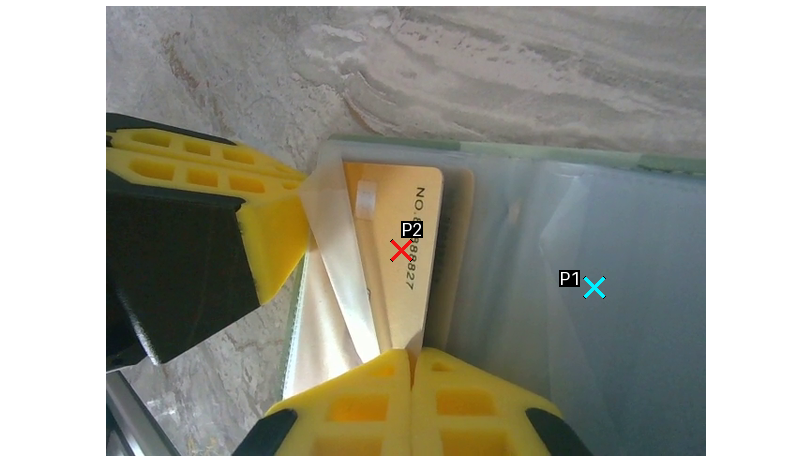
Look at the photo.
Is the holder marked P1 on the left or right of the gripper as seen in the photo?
Right

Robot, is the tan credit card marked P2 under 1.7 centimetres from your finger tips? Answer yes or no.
No

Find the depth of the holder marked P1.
7.9 centimetres

